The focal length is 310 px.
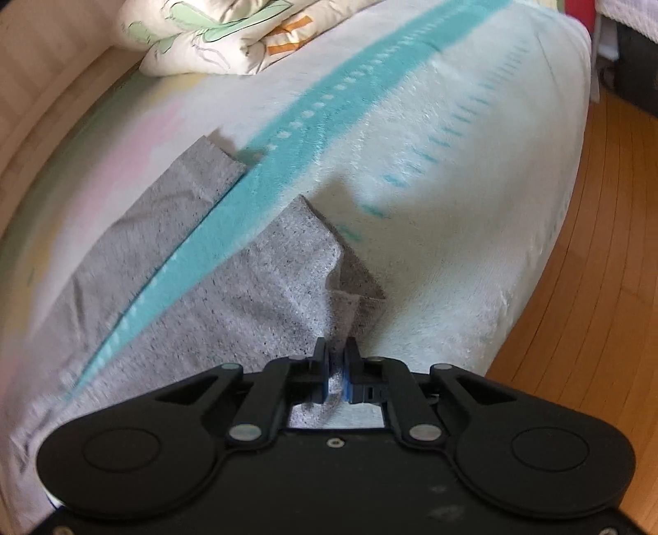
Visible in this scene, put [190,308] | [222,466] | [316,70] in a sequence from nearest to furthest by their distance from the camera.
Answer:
[222,466]
[190,308]
[316,70]

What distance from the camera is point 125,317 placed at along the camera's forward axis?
254 mm

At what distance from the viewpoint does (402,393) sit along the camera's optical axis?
75mm

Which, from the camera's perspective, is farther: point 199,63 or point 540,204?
point 199,63

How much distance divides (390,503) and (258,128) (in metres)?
0.355

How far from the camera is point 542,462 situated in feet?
0.135

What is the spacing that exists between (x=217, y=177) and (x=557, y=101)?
0.370 metres

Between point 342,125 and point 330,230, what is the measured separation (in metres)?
0.122

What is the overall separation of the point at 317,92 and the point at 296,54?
0.151 meters

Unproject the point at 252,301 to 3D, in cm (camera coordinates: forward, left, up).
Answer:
(21.0, 6.0, -1.8)

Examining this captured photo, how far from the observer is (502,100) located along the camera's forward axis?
236 millimetres

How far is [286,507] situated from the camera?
0.126 ft

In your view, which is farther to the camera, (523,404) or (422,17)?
(422,17)

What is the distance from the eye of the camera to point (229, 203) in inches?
10.55

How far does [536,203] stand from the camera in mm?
189

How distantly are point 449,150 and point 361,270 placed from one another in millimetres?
126

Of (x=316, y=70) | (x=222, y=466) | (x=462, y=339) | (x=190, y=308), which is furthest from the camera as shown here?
(x=316, y=70)

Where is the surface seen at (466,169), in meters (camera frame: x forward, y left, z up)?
(0.212, -0.098, 0.081)

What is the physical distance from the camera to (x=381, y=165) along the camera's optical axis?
0.234 metres

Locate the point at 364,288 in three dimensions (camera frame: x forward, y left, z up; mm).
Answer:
(192, -16, -8)

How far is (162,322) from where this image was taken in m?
0.235

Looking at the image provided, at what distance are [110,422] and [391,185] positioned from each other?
0.221m
